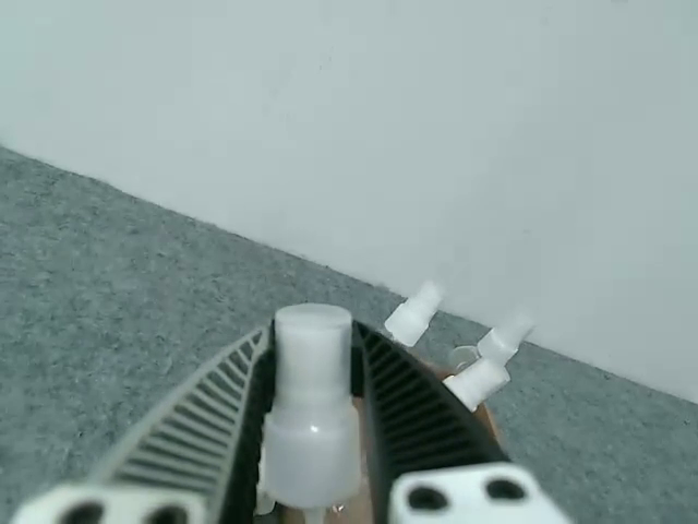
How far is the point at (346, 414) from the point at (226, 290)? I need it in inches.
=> Around 11.1 inches, point to point.
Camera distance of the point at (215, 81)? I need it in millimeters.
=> That's 415 millimeters.
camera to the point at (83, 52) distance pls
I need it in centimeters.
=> Somewhere near 40.7 centimeters.
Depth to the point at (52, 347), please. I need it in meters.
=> Estimated at 0.289 meters.
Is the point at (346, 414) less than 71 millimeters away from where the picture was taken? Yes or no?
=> no
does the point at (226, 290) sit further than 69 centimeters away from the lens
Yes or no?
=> no
